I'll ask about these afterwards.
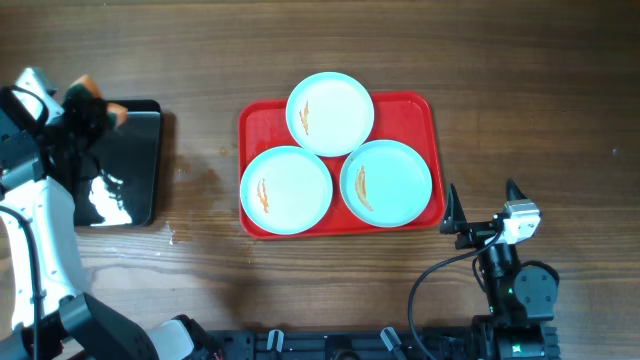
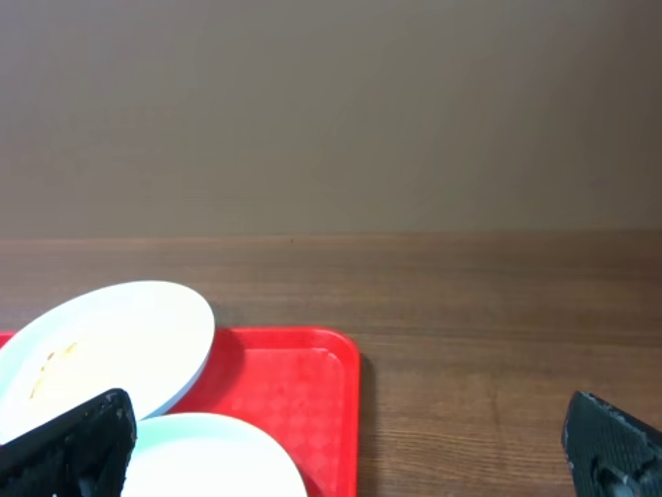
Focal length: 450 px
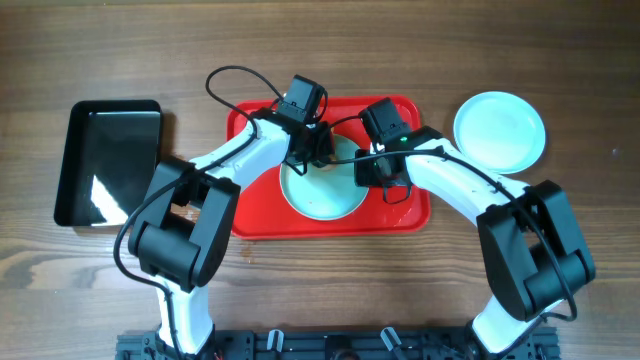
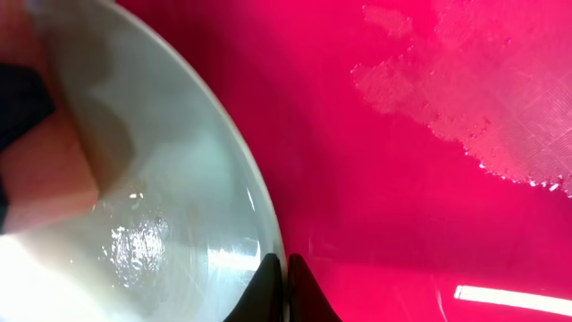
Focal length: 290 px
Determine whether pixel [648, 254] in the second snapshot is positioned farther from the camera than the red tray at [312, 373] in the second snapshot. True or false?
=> True.
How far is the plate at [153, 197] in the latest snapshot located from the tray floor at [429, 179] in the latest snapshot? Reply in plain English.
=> I get 9.5 centimeters.
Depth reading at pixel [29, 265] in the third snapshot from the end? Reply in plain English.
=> It's about 62.2 centimeters away.
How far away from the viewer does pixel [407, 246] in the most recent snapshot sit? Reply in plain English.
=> I'd say 9.5 centimeters.
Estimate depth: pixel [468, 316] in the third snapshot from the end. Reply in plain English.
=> Depth: 42.5 centimeters.
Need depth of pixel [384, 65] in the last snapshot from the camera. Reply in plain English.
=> Depth: 8.4 centimeters.
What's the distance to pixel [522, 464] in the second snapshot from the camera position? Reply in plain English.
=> Somewhere near 27.9 centimeters.
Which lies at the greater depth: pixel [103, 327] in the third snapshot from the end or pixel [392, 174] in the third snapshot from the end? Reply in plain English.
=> pixel [392, 174] in the third snapshot from the end
